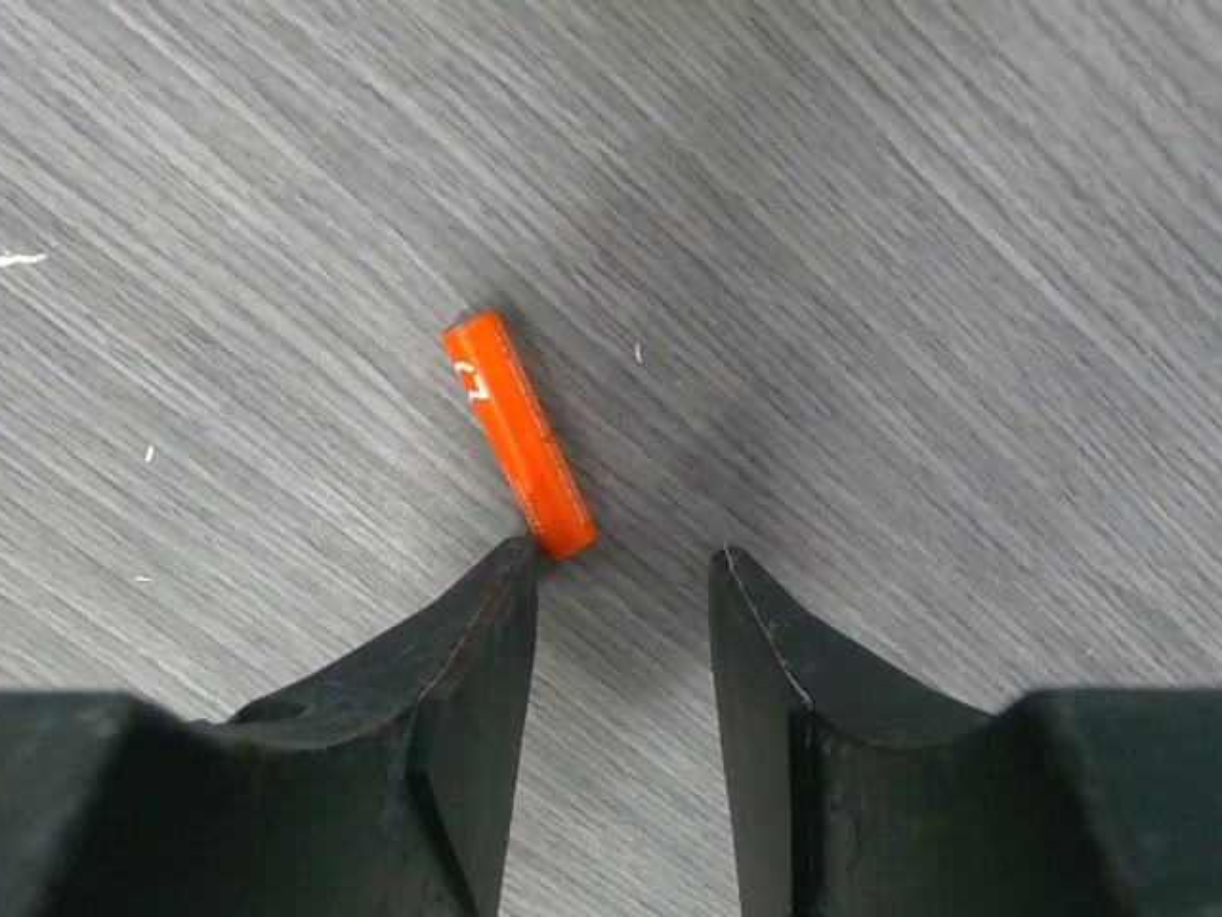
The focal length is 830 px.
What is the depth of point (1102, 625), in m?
0.158
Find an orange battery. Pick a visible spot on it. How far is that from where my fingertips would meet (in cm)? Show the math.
Where the fingertips would meet: at (619, 555), depth ≈ 14.9 cm
Orange battery: at (478, 339), depth ≈ 13.4 cm
Ahead = object depth − fingertip depth = 13.4 − 14.9 = -1.5 cm
Right of the fingertips ≈ -2.3 cm
Down from the fingertips ≈ -3.7 cm
Total distance = √(ahead² + right² + down²) = √((-1.5)² + (-2.3)² + (-3.7)²) = 4.6 cm
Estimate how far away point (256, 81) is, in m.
0.129
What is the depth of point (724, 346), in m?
0.142
